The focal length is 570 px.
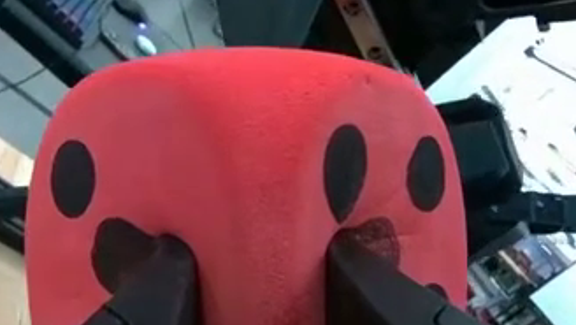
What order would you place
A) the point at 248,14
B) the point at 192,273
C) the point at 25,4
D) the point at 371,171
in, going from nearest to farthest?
the point at 192,273 < the point at 371,171 < the point at 248,14 < the point at 25,4

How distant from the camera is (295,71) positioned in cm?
9.9

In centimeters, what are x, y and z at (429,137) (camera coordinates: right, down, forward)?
(2.9, -0.5, 12.4)

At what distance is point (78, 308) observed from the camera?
0.355 ft

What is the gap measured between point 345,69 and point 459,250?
0.052 meters

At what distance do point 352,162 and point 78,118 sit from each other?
0.054 metres

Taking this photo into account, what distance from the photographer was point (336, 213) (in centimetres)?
10.1

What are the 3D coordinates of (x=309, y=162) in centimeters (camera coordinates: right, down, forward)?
(0.3, 0.0, 9.4)

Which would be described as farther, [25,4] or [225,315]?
[25,4]

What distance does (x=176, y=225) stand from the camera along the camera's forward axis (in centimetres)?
9.4

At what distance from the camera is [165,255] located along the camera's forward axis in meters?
0.091

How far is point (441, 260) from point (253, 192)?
0.179 feet

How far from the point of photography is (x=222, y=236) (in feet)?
0.292

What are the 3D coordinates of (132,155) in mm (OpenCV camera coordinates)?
(-28, -1, 100)

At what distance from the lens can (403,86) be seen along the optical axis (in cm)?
11.6

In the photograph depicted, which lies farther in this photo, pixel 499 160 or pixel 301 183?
pixel 499 160

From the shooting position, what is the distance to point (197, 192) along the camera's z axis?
3.61 inches

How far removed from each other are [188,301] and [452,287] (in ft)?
0.224

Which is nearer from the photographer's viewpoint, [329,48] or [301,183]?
[301,183]

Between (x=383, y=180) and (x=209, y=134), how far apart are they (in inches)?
1.48

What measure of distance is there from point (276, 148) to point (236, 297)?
24 millimetres

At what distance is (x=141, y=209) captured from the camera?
9.9 centimetres

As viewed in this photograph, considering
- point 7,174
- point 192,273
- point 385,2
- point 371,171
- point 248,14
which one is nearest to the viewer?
point 192,273
